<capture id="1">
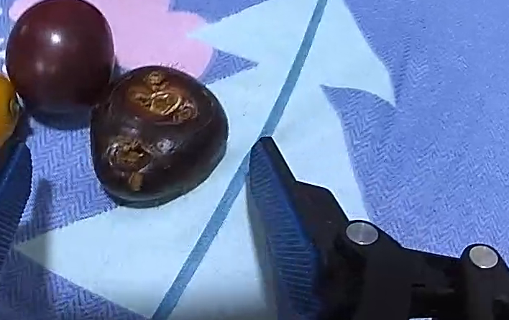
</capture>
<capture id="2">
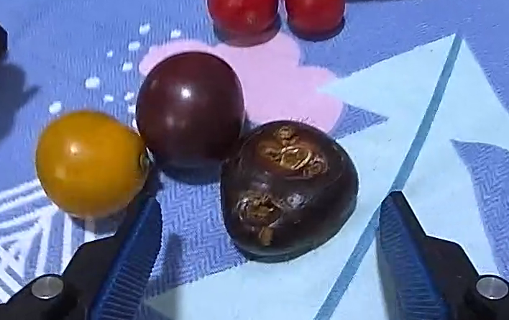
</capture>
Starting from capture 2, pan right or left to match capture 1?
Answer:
right
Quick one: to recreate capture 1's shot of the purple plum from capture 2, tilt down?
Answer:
yes
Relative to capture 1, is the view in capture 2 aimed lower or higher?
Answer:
higher
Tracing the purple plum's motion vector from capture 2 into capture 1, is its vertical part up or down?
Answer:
up
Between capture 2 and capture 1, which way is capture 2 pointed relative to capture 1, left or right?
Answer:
left
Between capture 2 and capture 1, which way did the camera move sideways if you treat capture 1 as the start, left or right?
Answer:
left
